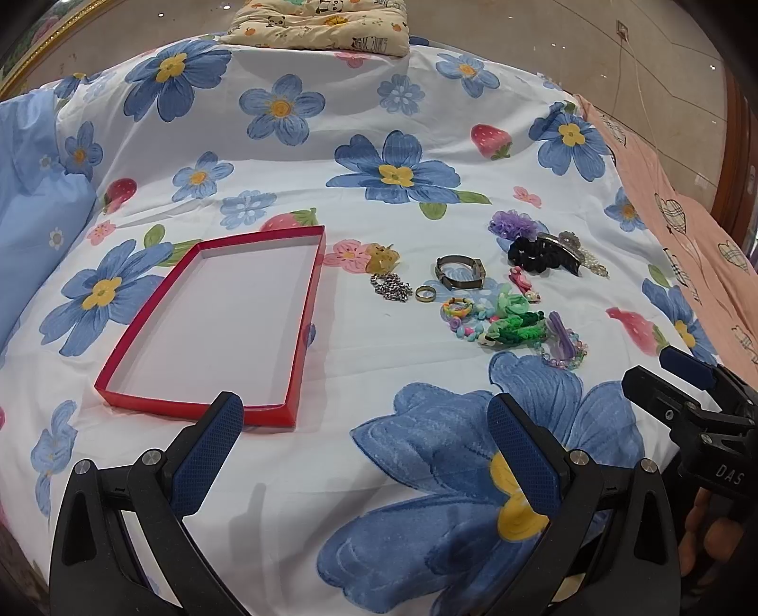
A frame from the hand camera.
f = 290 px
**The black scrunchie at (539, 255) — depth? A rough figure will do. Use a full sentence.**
The camera sees the black scrunchie at (539, 255) at a depth of 37 centimetres.

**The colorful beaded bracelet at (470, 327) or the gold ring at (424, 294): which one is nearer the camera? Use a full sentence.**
Measured from the camera, the closer of the colorful beaded bracelet at (470, 327) and the gold ring at (424, 294) is the colorful beaded bracelet.

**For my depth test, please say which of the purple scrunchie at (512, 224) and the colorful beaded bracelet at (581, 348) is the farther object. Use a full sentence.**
In this photo, of the purple scrunchie at (512, 224) and the colorful beaded bracelet at (581, 348), the more distant one is the purple scrunchie.

